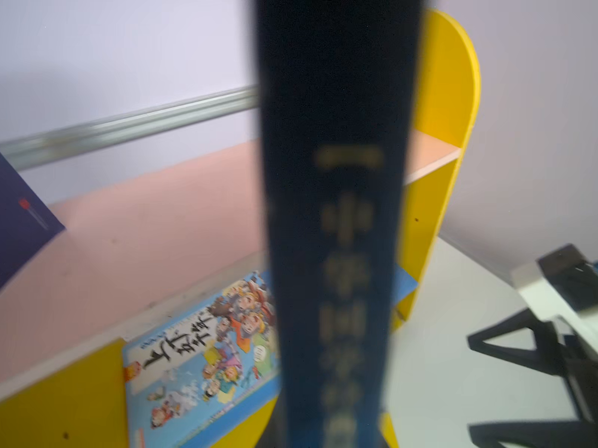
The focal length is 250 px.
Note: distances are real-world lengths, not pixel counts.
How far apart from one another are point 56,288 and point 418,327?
0.60m

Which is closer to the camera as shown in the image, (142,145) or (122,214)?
(122,214)

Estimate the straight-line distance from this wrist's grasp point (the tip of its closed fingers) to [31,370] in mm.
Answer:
184

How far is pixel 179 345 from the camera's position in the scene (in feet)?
1.37

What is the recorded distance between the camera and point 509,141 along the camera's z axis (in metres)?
0.53

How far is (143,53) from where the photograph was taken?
41.3 centimetres

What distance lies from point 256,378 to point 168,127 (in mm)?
421

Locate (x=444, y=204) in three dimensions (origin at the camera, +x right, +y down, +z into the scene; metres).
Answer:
(0.220, -0.029, 0.360)

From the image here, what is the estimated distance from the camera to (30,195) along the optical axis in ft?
0.79

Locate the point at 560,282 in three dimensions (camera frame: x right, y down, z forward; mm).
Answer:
(187, 39, 165)

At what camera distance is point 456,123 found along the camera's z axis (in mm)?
290

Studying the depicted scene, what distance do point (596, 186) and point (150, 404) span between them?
2.719ft

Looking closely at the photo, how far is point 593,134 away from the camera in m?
0.41

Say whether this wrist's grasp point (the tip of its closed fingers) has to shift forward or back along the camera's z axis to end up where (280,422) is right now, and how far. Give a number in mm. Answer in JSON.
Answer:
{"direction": "back", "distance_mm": 35}

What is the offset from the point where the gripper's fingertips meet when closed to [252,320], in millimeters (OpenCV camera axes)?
(-84, 104, 338)

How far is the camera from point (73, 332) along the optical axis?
0.584ft

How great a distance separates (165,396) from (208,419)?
7.0cm

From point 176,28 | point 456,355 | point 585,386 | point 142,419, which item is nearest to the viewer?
point 585,386

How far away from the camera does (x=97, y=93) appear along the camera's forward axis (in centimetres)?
41.1

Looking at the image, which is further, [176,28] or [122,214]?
[176,28]

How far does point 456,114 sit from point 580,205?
429 mm

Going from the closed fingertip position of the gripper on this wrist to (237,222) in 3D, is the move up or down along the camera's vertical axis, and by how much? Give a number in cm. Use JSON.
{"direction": "up", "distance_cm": 4.9}

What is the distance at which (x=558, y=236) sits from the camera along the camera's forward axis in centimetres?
51.3

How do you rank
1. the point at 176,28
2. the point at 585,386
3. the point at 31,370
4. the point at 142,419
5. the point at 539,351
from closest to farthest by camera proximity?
the point at 31,370
the point at 585,386
the point at 539,351
the point at 142,419
the point at 176,28

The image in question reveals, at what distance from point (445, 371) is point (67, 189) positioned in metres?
0.76

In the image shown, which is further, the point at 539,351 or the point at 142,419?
the point at 142,419

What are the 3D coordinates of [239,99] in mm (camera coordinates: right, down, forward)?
(-117, -235, 506)
